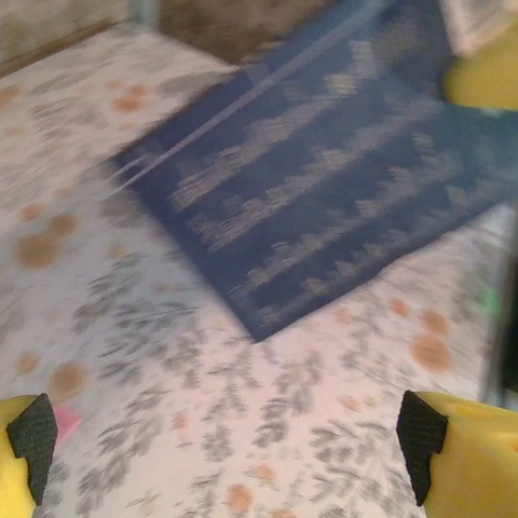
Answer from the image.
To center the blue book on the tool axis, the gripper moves 5 cm right and 2 cm up.
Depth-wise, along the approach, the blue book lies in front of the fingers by 12 cm.
